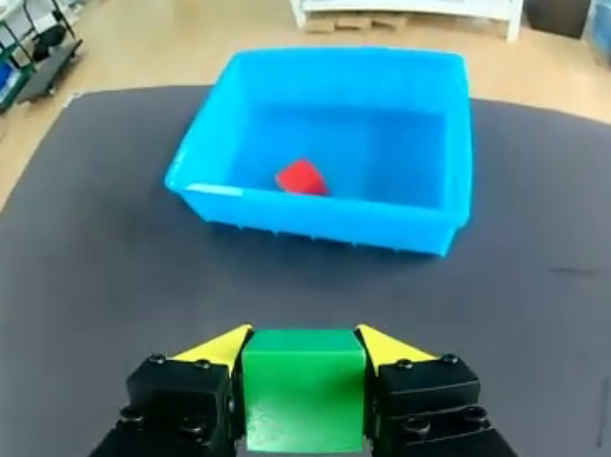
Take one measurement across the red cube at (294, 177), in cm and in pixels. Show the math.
Actual size ≈ 3.7 cm
Edges: (277, 177), (322, 177)
Size in pixels = 322 - 277 = 45 px
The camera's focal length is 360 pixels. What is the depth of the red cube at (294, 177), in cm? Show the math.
Depth = focal length × actual size / size in pixels = 360 × 3.7 / 45 = 29.6 cm
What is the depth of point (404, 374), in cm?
8.0
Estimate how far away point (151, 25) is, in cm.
217.7
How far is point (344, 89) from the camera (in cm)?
34.0
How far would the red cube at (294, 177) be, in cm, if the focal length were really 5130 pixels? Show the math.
Depth = focal length × actual size / size in pixels = 5130 × 3.7 / 45 = 421.8 cm
